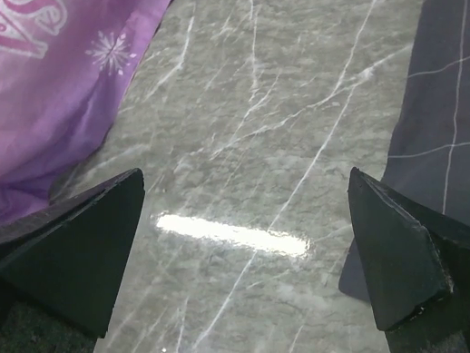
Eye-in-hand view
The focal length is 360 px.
If we moved the pillowcase near [50, 55] instead of the camera, which way sideways would it need to go to be horizontally centred in the photo?
[a] left
[b] right
[b]
Will the fingertips go beyond the pillowcase near [50, 55] if the gripper is pushed forward 7in?
[a] Yes
[b] No
[b]
